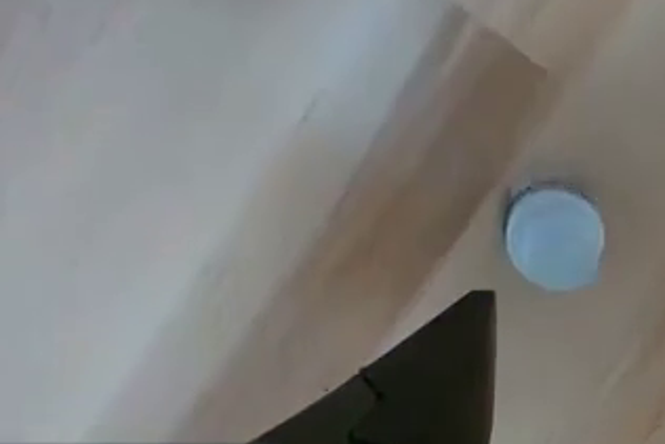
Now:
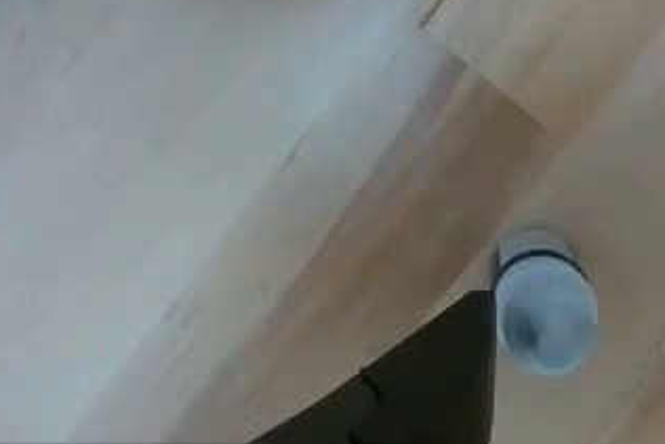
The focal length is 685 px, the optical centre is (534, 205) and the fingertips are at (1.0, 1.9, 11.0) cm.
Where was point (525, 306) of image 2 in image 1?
[536, 232]
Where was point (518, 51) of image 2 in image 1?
[517, 0]
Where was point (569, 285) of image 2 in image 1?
[576, 211]
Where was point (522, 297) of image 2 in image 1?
[533, 224]
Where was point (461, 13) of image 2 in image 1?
out of view
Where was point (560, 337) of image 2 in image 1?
[572, 258]
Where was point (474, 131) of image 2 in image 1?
[479, 79]
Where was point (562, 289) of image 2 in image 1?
[570, 215]
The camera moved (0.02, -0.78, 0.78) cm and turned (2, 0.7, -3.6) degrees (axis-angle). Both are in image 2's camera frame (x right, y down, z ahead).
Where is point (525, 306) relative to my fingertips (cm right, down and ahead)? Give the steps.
Same point in image 1: (536, 232)
Lens distortion: small
Without the rotation = (536, 232) rotated by (-2, -0.7, 3.6) degrees = (525, 256)
Disparity in y = 256 - 306 = -50 px
Pixels from centre = 256 - 205 = 51 px
Depth = (focal length · move down - pixels from centre · move ahead) / disparity = (685 · (-0.78) - 51 · 0.78) / (-50) = (-534.3 - 39.78) / (-50) = -574.08 / (-50) = 11.5 cm
Right of the camera = (x - centre x) · depth / focal length = (525 - 534) · 11.5 / 685 = -0.2 cm
Down from the camera = (y - centre y) · depth / focal length = (306 - 205) · 11.5 / 685 = 1.7 cm
Offset = (right, down, depth) - fingertips = (-0.2, 1.7, 11.5) - (1.0, 1.9, 11.0) = (-1.2, -0.2, 0.5) cm
If I closed now, would that point be between the fingertips? maybe
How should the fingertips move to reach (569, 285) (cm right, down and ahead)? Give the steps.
Same point in image 1: (576, 211)
Lens distortion: small
Without the rotation = (576, 211) rotated by (-2, -0.7, 3.6) degrees = (566, 237)
Disparity in y = 237 - 285 = -48 px
Pixels from centre = 237 - 205 = 32 px
Depth = (focal length · move down - pixels from centre · move ahead) / disparity = (685 · (-0.78) - 32 · 0.78) / (-48) = (-534.3 - 24.96) / (-48) = -559.26 / (-48) = 11.7 cm
Right of the camera = (x - centre x) · depth / focal length = (569 - 534) · 11.7 / 685 = 0.6 cm
Down from the camera = (y - centre y) · depth / focal length = (285 - 205) · 11.7 / 685 = 1.4 cm
Offset = (right, down, depth) - fingertips = (0.6, 1.4, 11.7) - (1.0, 1.9, 11.0) = (-0.4, -0.5, 0.7) cm
If I closed now, would that point be between the fingertips? maybe
